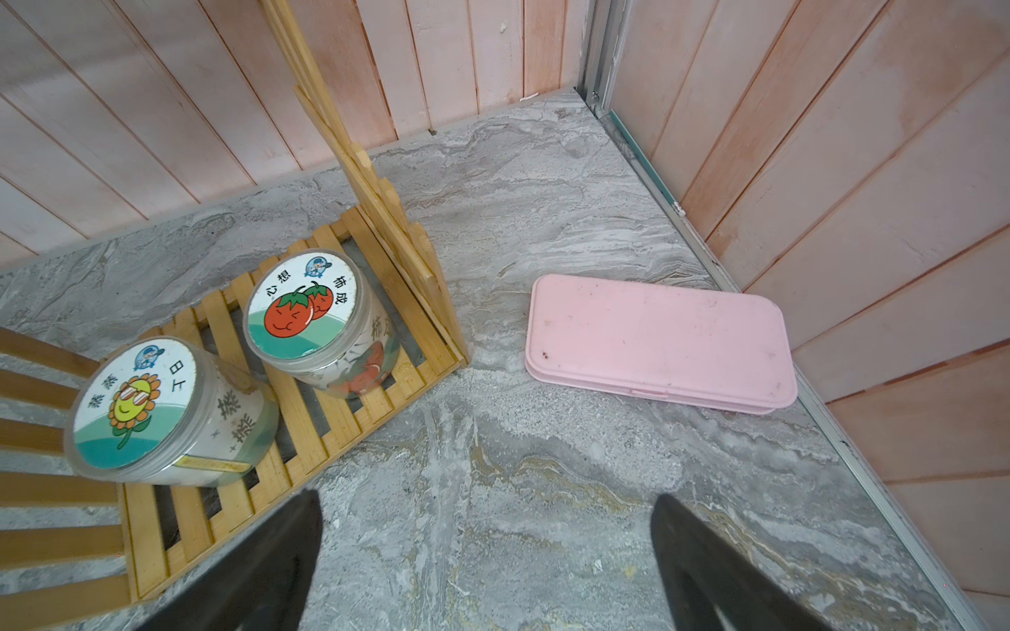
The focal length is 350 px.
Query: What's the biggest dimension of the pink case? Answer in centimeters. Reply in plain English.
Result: At its longest, the pink case measures roughly 20.7cm.
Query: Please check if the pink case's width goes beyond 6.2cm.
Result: Yes
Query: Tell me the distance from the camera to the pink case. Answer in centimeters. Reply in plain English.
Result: The depth of the pink case is 28.7cm.
